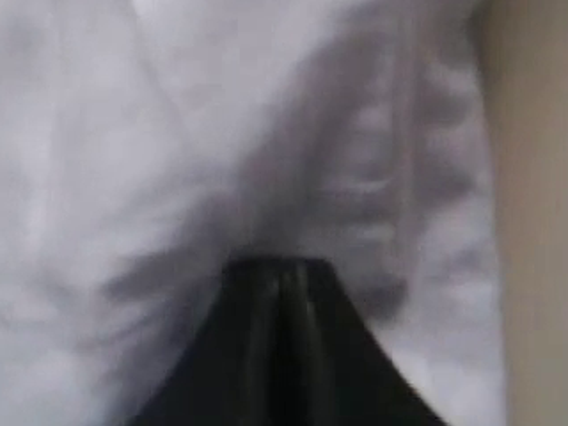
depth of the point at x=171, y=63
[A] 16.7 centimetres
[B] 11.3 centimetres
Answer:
[B]
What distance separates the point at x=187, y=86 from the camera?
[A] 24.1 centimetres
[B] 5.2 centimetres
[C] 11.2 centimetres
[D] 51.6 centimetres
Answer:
[C]
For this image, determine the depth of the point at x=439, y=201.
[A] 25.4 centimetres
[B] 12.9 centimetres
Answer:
[B]
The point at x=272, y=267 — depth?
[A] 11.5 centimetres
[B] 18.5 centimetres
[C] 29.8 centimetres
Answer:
[A]
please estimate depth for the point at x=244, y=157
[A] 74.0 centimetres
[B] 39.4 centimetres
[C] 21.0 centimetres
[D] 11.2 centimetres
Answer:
[D]
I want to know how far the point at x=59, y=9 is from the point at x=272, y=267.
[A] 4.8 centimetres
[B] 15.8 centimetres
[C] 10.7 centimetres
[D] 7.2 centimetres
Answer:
[A]
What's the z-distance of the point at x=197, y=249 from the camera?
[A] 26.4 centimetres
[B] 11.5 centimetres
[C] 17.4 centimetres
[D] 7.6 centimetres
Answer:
[B]
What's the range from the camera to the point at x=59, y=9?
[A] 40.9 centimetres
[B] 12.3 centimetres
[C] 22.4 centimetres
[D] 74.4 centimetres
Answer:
[B]
